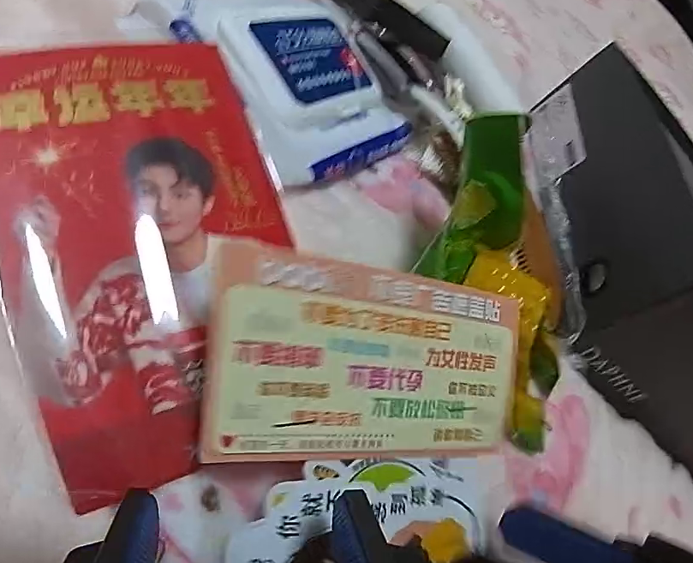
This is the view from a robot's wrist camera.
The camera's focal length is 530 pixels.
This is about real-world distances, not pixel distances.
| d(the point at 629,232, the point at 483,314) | 15.3 centimetres |
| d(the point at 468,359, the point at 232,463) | 7.8 centimetres |
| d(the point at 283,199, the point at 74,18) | 11.3 centimetres |
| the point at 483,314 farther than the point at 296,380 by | 3.4 centimetres |
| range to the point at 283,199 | 18.6 centimetres |
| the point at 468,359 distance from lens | 15.9 centimetres |
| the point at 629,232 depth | 25.9 centimetres |
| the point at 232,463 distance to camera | 13.0 centimetres |
